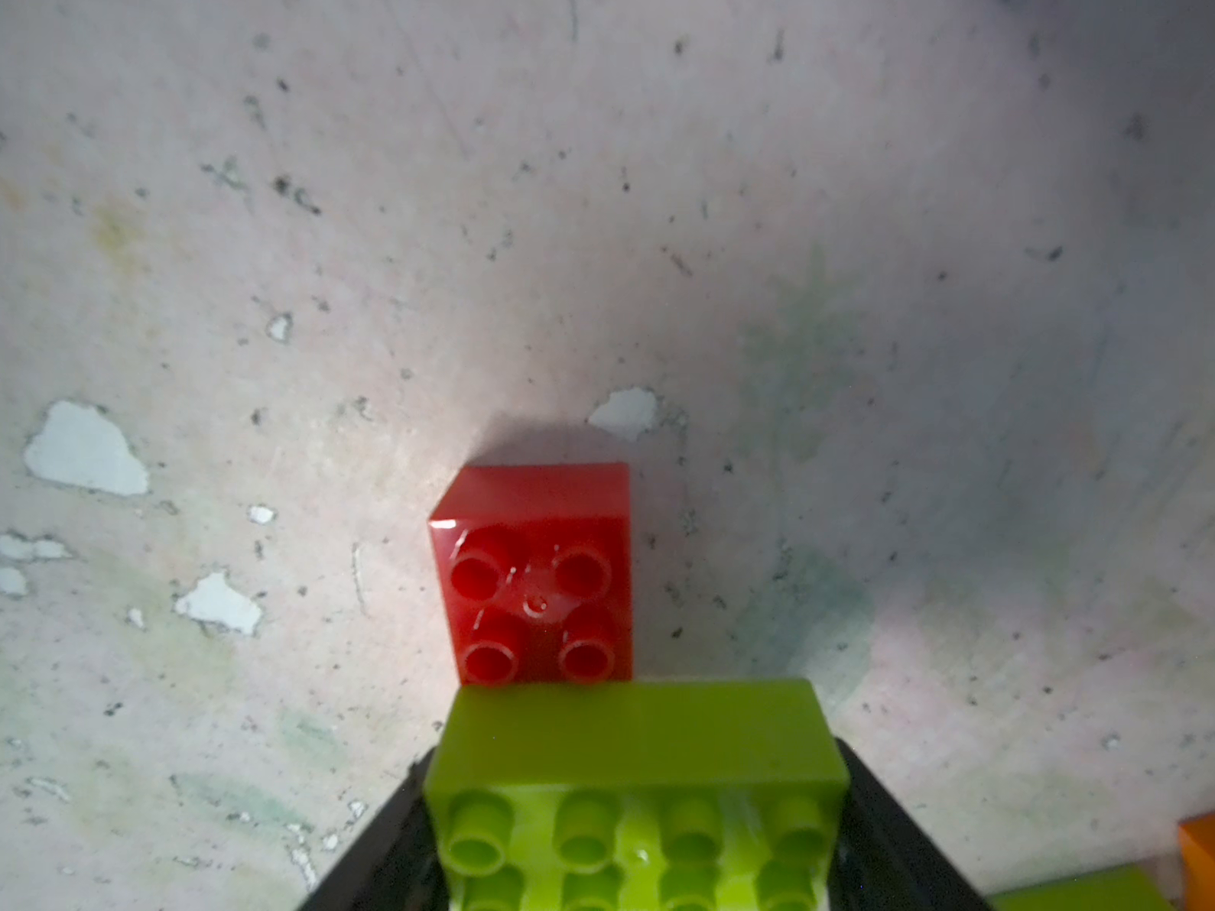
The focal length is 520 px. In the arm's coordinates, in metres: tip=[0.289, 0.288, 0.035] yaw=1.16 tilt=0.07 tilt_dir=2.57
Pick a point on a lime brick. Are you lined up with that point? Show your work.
Lime brick: at (638, 775)
Going straight down, the gripper lands at: (626, 761)
Gap right in the image ≈ 0.001 m
Gap up in the image ≈ 0.019 m (measured parallel to the ground, though from here the point appears below the landing spot)
Image right, in the arm's axes = (cos(yaw), sin(yaw)) = (cos(1.16), sin(1.16)) = (0.399, 0.917)
Image up, in the arm's axes = (-sin(yaw), cos(yaw)) = (-0.917, 0.399)
Move = gap right × image right + gap up × image up = 0.001 × (0.399, 0.917) + 0.019 × (-0.917, 0.399) = (-0.017, 0.008) m
Goal = tip + move = (0.289, 0.288) + (-0.017, 0.008) = (0.272, 0.296) m
Distance to move = √((-0.017)² + 0.008²) = 0.019 m
Lined up (within 0.02 m)? 0.019 < 0.02, so yes
